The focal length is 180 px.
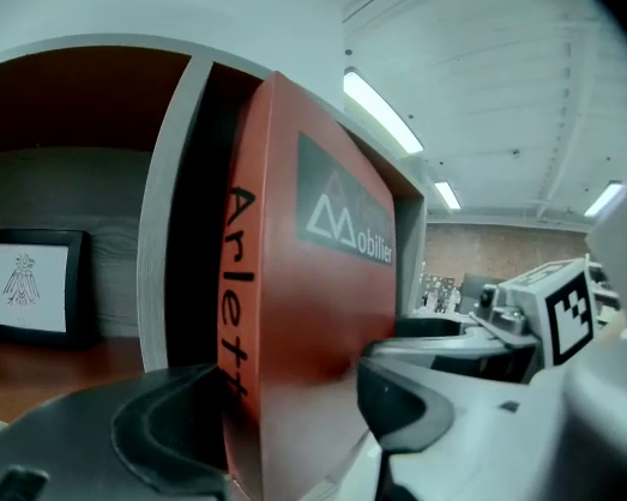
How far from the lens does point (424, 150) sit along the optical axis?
2.419m

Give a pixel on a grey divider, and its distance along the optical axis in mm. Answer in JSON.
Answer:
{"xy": [167, 204], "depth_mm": 62}

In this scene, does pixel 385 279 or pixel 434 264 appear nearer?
pixel 385 279

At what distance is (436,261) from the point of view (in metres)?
4.411

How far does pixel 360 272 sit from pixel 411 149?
230.0cm

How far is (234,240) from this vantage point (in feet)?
0.225

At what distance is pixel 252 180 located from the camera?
0.068 metres

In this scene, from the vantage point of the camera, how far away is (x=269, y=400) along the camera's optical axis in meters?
0.066

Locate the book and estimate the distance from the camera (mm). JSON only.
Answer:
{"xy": [315, 314], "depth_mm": 97}

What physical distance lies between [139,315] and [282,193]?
0.260 ft

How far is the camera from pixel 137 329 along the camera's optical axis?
130 millimetres

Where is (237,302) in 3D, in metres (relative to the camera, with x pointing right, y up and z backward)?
(-0.028, -0.019, -0.061)

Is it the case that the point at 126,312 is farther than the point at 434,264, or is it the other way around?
the point at 434,264

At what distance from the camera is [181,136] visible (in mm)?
64

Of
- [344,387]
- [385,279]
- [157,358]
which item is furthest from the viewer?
[385,279]

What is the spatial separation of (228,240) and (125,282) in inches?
6.66

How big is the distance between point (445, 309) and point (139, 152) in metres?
2.416

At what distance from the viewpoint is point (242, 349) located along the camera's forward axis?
67 mm

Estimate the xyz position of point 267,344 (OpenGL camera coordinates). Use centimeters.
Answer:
(-1.5, -3.3, -5.6)
